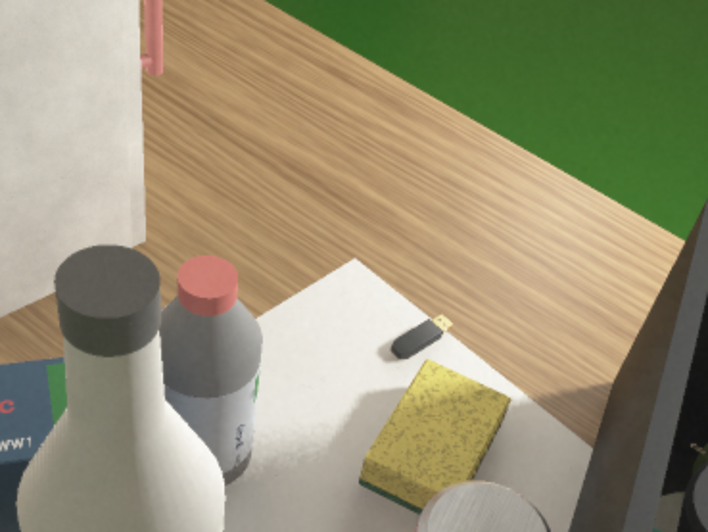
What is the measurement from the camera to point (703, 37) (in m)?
2.62

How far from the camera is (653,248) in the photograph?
817mm

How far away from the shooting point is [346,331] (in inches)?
27.94

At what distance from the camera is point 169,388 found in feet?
1.78
